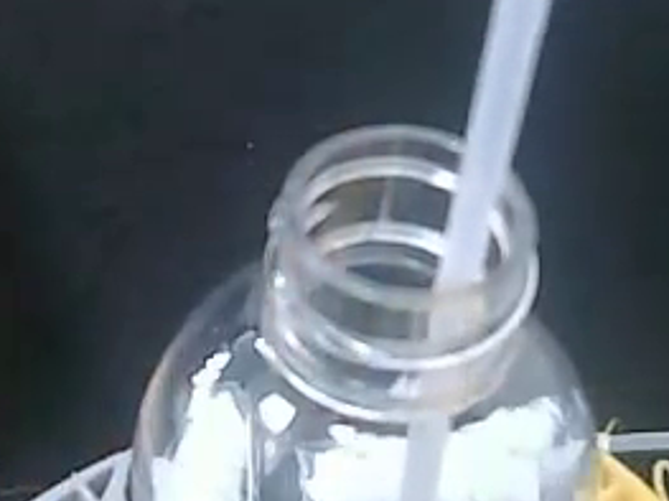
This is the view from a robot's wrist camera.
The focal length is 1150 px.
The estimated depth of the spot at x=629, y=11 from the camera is 33.8 centimetres.
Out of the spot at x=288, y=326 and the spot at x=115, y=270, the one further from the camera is the spot at x=115, y=270.
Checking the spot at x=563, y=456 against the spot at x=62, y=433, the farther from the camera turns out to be the spot at x=62, y=433.
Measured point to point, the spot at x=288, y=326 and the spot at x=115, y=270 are 18.8 centimetres apart.
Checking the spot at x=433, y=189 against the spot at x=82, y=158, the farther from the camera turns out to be the spot at x=82, y=158.
